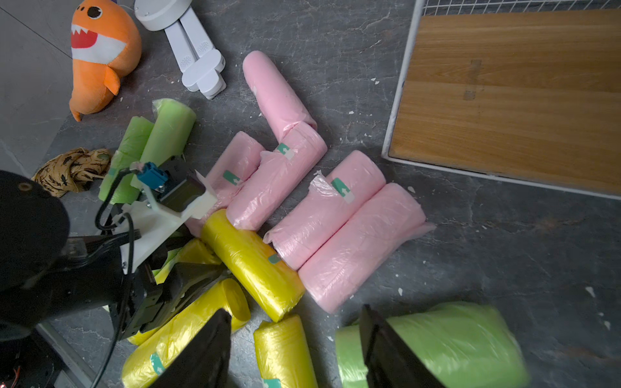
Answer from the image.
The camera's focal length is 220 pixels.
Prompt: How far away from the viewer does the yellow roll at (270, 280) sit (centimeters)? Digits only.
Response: 21.9

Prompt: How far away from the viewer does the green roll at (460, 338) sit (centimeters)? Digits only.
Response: 17.4

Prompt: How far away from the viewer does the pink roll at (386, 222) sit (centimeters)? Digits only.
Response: 20.3

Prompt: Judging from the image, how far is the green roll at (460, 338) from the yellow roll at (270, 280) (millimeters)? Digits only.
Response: 167

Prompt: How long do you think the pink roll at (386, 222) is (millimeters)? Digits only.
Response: 130

